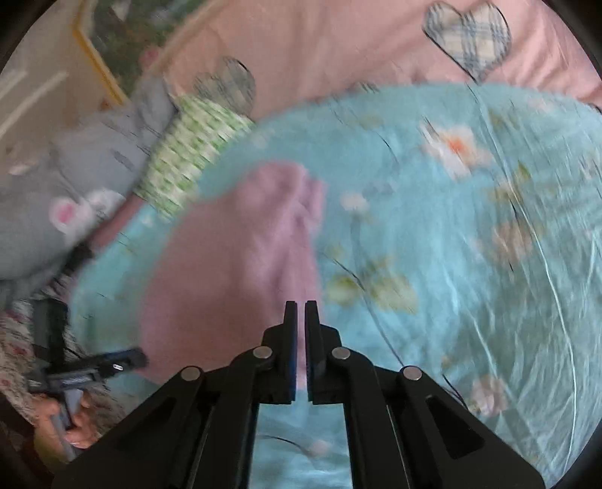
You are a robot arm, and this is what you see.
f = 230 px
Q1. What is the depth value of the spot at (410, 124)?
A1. 26.3 cm or so.

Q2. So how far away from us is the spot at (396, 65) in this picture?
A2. Approximately 29.3 cm.

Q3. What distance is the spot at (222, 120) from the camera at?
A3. Estimated at 51.1 cm.

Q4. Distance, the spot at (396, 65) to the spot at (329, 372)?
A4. I'd say 46.9 cm.

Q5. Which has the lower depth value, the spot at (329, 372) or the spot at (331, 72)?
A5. The spot at (329, 372) sits closer.

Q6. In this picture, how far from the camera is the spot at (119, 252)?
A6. Around 46.4 cm.

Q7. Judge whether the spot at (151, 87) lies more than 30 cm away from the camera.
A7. yes

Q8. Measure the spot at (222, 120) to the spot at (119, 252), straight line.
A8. 43.2 cm or so.

